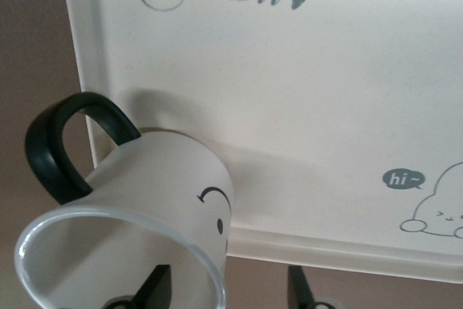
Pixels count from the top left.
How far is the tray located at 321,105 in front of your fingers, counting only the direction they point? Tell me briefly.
1.7 cm ahead.
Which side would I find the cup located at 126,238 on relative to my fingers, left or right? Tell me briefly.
That's left.
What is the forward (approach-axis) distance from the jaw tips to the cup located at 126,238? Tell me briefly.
2.7 cm from the fingertips.
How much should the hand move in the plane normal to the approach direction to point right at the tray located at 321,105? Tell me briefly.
Shift 5.4 cm to the right and 10.3 cm up.
